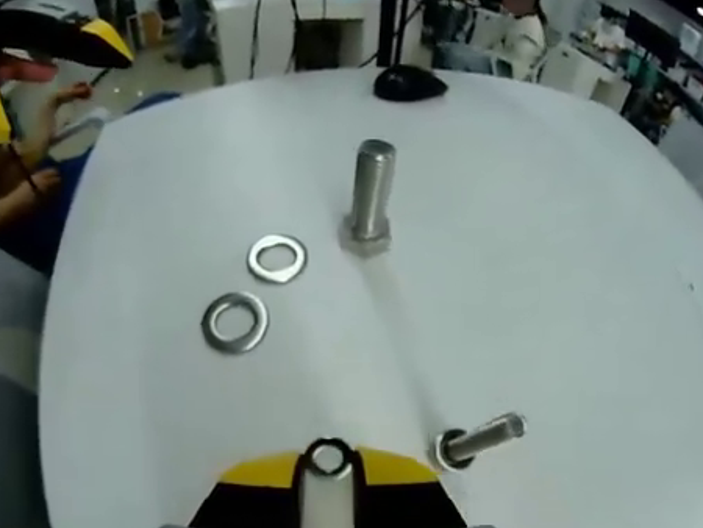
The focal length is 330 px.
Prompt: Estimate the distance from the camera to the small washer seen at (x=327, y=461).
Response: 4.9 inches.

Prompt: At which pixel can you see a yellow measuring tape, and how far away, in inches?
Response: I can't spot any yellow measuring tape.

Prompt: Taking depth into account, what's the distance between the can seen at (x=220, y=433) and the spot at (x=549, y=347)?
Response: I don't see any can in this image.

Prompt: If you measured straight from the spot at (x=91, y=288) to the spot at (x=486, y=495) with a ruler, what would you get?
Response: Roughly 10.4 inches in a straight line.

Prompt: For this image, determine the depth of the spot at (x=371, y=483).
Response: I'd say 3.1 inches.

